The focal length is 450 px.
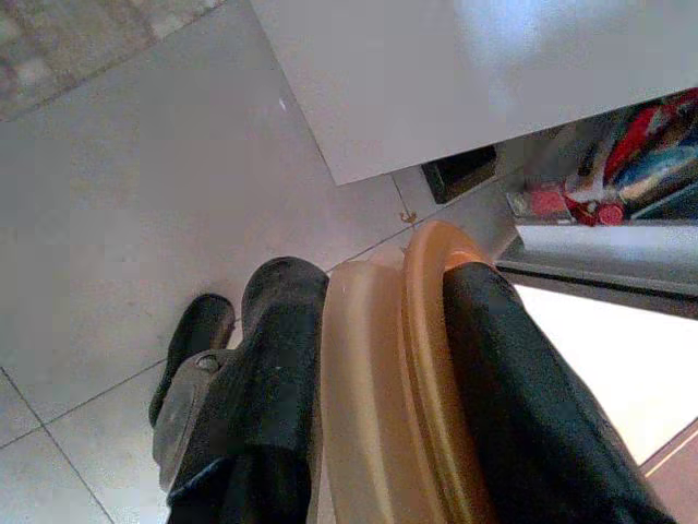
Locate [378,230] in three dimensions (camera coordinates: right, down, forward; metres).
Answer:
(0.034, -0.046, 0.667)

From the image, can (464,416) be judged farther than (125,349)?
No

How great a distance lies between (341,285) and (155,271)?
56.3 centimetres

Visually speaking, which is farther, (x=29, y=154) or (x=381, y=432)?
(x=29, y=154)

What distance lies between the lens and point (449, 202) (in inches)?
27.56

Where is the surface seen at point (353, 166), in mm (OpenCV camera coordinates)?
(-3, -117, 544)

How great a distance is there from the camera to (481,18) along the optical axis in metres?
0.247

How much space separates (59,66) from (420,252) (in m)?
0.620

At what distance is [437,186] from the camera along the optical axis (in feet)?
2.185

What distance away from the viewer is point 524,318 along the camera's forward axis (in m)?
0.068

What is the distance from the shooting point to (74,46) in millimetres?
526

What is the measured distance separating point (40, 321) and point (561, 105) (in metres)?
0.615

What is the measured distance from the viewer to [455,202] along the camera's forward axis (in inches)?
27.64

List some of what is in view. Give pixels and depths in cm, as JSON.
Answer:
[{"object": "orange container", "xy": [420, 371], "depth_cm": 6.8}]

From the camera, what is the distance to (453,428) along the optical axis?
6.3 cm

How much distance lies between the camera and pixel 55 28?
517 mm

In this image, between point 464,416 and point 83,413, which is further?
point 83,413
